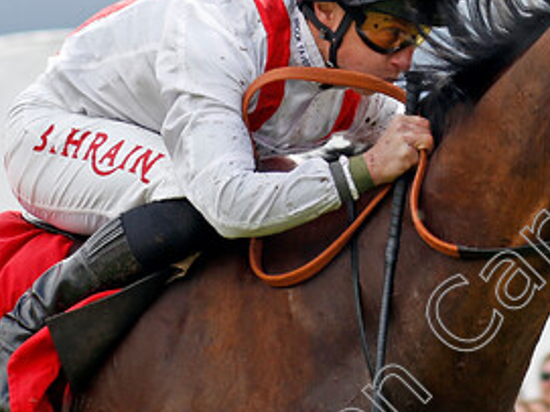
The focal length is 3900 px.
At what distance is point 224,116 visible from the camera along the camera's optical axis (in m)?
7.88

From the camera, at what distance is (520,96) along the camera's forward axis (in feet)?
25.2

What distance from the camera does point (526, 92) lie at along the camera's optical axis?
7685mm

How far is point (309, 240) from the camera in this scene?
810 cm

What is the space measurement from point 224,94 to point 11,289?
0.81 metres

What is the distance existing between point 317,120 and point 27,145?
2.23 feet

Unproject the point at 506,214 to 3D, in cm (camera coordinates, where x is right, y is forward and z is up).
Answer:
(45, 764, -2)

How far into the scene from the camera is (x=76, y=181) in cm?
861

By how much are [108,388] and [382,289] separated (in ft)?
2.19

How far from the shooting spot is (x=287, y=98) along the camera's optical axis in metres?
8.40

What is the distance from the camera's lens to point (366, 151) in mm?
8062

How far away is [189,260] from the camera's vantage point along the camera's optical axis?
8.16m

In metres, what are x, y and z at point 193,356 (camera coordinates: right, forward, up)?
(-0.16, 7.93, -0.30)

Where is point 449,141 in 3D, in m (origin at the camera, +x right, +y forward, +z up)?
(0.35, 7.92, 0.13)

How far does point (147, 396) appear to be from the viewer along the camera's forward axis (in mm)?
7963

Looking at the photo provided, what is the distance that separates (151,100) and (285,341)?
1158 millimetres

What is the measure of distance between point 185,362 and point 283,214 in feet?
1.30

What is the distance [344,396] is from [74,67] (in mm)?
1610
